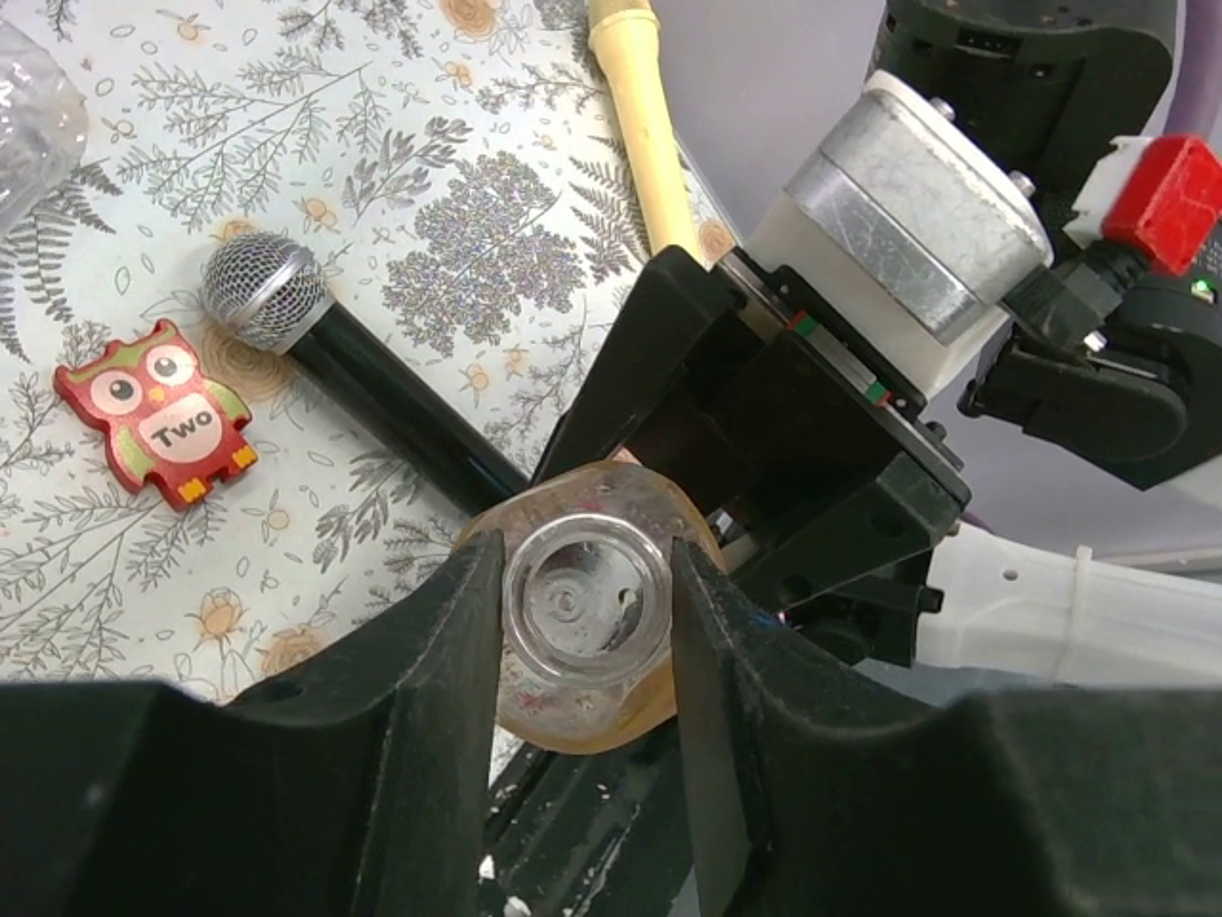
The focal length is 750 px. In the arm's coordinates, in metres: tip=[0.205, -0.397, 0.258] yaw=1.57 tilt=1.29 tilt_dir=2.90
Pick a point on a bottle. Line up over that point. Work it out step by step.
Bottle: at (587, 686)
Spot straight below the gripper: (587, 556)
Gap right in the image: about 0.005 m
Gap up in the image: about -0.025 m
Image right, in the arm's axes = (cos(yaw), sin(yaw)) = (cos(1.57), sin(1.57)) = (0.001, 1.000)
Image up, in the arm's axes = (-sin(yaw), cos(yaw)) = (-1.000, 0.001)
Move = gap right * image right + gap up * image up = 0.005 * (0.001, 1.000) + (-0.025) * (-1.000, 0.001) = (0.025, 0.005) m
Target = tip + move = (0.205, -0.397) + (0.025, 0.005) = (0.230, -0.392) m
Length of the move = sqrt(0.025^2 + 0.005^2) = 0.025 m
Lined up before the move (within 0.02 m)? 0.025 >= 0.02, so no
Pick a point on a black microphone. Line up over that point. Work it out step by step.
Black microphone: at (264, 287)
Spot straight below the gripper: (587, 556)
Gap right in the image: about -0.029 m
Gap up in the image: about 0.136 m
Image right, in the arm's axes = (cos(yaw), sin(yaw)) = (cos(1.57), sin(1.57)) = (0.001, 1.000)
Image up, in the arm's axes = (-sin(yaw), cos(yaw)) = (-1.000, 0.001)
Move = gap right * image right + gap up * image up = -0.029 * (0.001, 1.000) + 0.136 * (-1.000, 0.001) = (-0.136, -0.029) m
Target = tip + move = (0.205, -0.397) + (-0.136, -0.029) = (0.069, -0.426) m
Length of the move = sqrt((-0.136)^2 + (-0.029)^2) = 0.139 m
Lined up before the move (within 0.02 m)? 0.139 >= 0.02, so no
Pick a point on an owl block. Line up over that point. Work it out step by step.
Owl block: at (172, 421)
Spot straight below the gripper: (587, 556)
Gap right in the image: about -0.047 m
Gap up in the image: about 0.082 m
Image right, in the arm's axes = (cos(yaw), sin(yaw)) = (cos(1.57), sin(1.57)) = (0.001, 1.000)
Image up, in the arm's axes = (-sin(yaw), cos(yaw)) = (-1.000, 0.001)
Move = gap right * image right + gap up * image up = -0.047 * (0.001, 1.000) + 0.082 * (-1.000, 0.001) = (-0.082, -0.047) m
Target = tip + move = (0.205, -0.397) + (-0.082, -0.047) = (0.123, -0.444) m
Length of the move = sqrt((-0.082)^2 + (-0.047)^2) = 0.095 m
Lined up before the move (within 0.02 m)? 0.095 >= 0.02, so no
